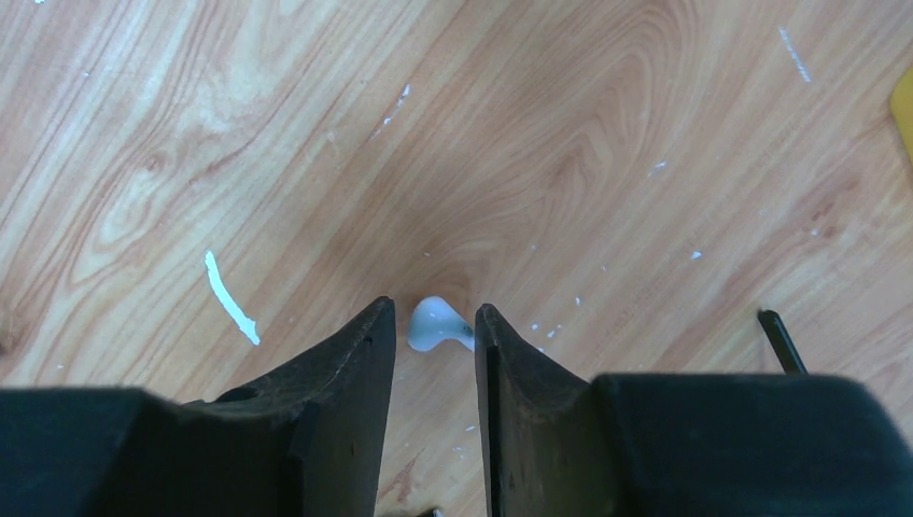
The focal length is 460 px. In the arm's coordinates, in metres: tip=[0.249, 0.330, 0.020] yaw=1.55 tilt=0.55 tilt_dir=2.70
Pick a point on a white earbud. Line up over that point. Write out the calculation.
White earbud: at (435, 323)
Going straight down, the gripper lands at: (431, 306)
Error right in the picture ≈ 0.001 m
Error up in the picture ≈ -0.005 m
Picture right, in the arm's axes = (cos(yaw), sin(yaw)) = (cos(1.55), sin(1.55)) = (0.021, 1.000)
Picture up, in the arm's axes = (-sin(yaw), cos(yaw)) = (-1.000, 0.021)
Move = error right × picture right + error up × picture up = 0.001 × (0.021, 1.000) + (-0.005) × (-1.000, 0.021) = (0.005, 0.001) m
Target = tip + move = (0.249, 0.330) + (0.005, 0.001) = (0.254, 0.331) m
Distance to move = √(0.005² + 0.001²) = 0.005 m
Lined up to begin with (within 0.02 m)? 0.005 < 0.02, so yes
